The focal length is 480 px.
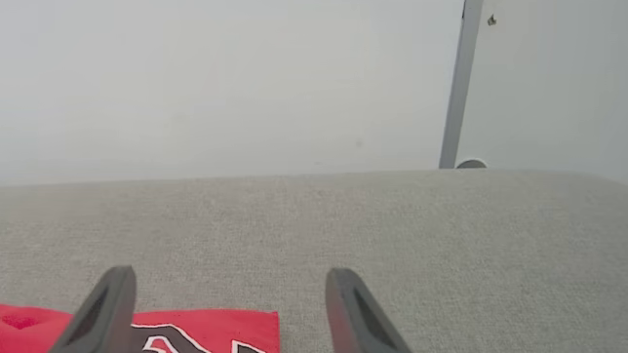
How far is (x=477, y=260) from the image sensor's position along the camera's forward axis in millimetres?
332

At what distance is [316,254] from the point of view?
0.328m

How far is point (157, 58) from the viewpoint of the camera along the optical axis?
21.82 inches

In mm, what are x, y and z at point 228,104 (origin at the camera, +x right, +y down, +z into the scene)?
(-104, -88, 588)

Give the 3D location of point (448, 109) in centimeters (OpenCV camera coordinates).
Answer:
(15.7, -7.9, 61.8)

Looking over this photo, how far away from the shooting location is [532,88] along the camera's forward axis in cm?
62.5

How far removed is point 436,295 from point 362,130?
1.132 ft

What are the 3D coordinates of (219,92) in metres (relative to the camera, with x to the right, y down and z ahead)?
(-0.114, -0.102, 0.580)

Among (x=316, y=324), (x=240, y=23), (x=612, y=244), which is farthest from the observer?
(x=240, y=23)

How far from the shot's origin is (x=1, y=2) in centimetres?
50.7

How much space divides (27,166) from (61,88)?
13.0 centimetres

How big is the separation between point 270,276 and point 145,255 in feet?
0.295

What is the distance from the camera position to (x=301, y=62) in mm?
573

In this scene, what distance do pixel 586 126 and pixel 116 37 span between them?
22.83 inches

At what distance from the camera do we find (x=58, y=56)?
0.541 meters

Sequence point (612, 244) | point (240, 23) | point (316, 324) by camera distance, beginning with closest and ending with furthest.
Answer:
point (316, 324)
point (612, 244)
point (240, 23)

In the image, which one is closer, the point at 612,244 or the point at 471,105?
the point at 612,244

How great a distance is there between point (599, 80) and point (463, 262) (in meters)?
0.415

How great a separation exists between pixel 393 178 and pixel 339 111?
0.616 ft

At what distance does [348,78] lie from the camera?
1.925 feet

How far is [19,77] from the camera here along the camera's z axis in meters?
0.547

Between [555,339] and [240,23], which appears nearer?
[555,339]
